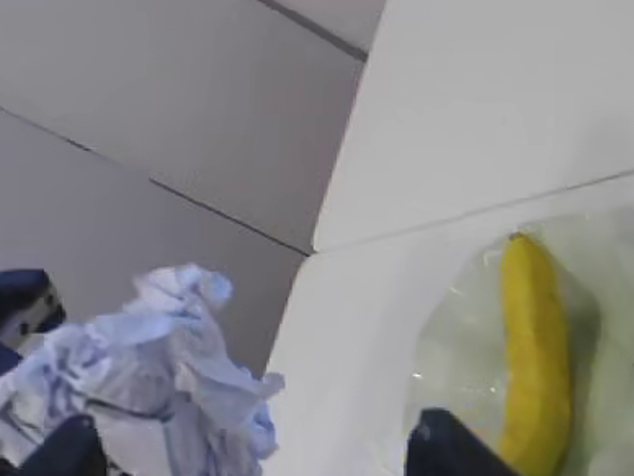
The extra depth of the spot at pixel x=263, y=95 over the spot at pixel x=402, y=162 is 0.68m.
In camera coordinates, the spot at pixel x=203, y=12 has a depth of 1.52m.
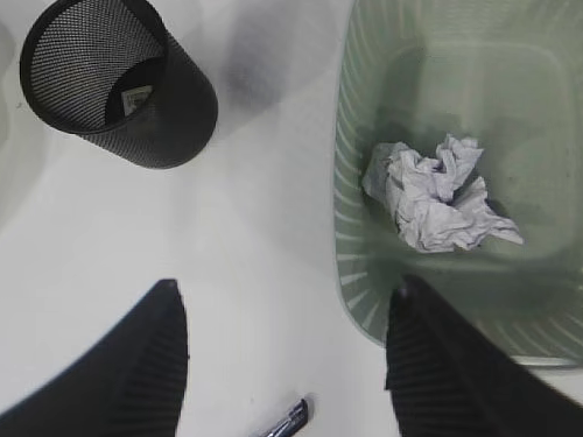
In camera coordinates, the spot at pixel x=343, y=219 has a depth of 0.30m.
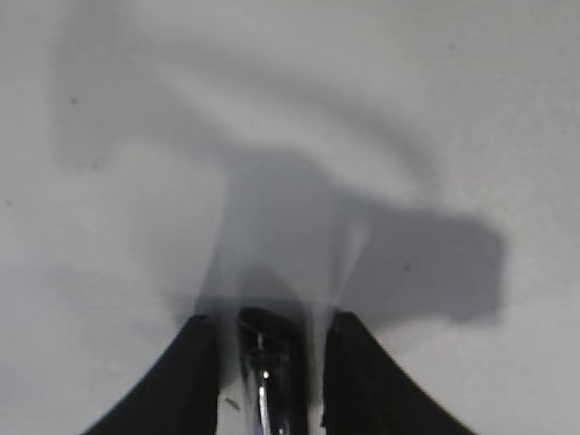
In camera coordinates, the spot at pixel x=310, y=251 has a depth of 0.12m.
